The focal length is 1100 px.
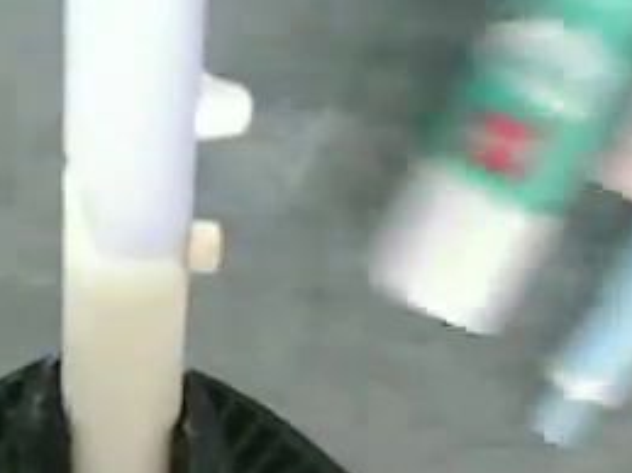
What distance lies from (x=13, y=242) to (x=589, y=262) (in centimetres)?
10.0

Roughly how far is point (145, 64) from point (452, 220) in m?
0.080

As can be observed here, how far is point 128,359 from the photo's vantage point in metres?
0.120

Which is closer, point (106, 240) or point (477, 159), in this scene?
point (106, 240)

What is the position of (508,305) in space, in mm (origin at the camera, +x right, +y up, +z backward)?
(34, -12, -201)

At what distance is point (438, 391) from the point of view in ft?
0.672

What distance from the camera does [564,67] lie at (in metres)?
0.168

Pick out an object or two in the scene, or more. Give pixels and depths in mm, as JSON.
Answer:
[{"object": "white pen", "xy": [132, 10], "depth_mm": 101}]

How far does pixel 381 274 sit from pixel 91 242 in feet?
0.290

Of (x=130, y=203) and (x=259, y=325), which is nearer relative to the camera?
(x=130, y=203)

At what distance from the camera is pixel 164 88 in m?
0.106

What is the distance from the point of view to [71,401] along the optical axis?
124 millimetres

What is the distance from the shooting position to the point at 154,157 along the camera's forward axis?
10.9 centimetres

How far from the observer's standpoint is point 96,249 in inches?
4.46

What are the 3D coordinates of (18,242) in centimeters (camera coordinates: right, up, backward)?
(-5.1, -0.1, -18.4)

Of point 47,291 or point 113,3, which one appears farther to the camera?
point 47,291

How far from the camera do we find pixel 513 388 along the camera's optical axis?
207 mm

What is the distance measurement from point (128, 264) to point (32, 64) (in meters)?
0.072
